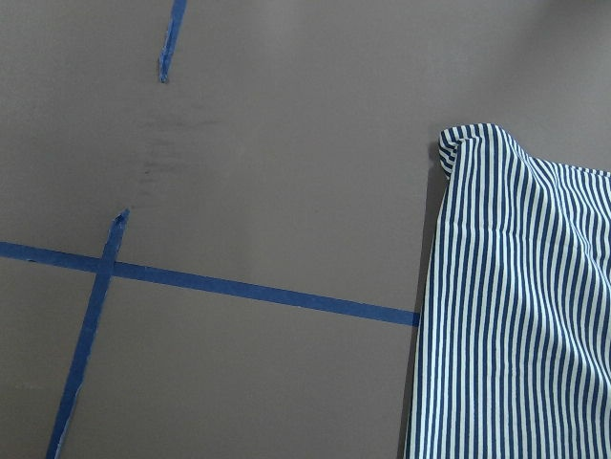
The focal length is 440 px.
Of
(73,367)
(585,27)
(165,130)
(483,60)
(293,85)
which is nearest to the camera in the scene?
(73,367)

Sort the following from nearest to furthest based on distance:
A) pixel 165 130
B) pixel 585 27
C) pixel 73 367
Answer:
pixel 73 367 → pixel 165 130 → pixel 585 27

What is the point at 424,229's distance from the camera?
33.5cm

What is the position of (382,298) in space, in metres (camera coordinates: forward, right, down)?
(0.316, 0.054, 0.047)

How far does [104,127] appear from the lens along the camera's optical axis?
12.66 inches

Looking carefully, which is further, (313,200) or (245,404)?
(313,200)

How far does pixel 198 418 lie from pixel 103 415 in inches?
2.27

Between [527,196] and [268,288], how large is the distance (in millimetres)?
207

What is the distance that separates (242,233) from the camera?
315 millimetres

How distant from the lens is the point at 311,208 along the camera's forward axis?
326 mm

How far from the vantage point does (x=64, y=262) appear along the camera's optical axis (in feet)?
0.97

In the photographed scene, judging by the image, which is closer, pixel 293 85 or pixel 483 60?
pixel 293 85

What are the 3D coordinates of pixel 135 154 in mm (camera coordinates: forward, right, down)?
(319, -123, -56)

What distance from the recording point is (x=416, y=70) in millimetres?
368

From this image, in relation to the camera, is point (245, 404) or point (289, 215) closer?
point (245, 404)

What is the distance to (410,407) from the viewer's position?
299 mm

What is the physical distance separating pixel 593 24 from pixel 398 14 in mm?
189

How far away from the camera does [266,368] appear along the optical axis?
0.29 meters

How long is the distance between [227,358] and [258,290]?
4.9 centimetres

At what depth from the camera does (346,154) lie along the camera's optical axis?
0.34 metres

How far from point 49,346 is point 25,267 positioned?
5.5 centimetres

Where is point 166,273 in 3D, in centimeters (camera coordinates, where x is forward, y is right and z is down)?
(30.1, -9.4, 2.8)

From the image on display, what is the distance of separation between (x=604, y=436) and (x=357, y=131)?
0.28 m
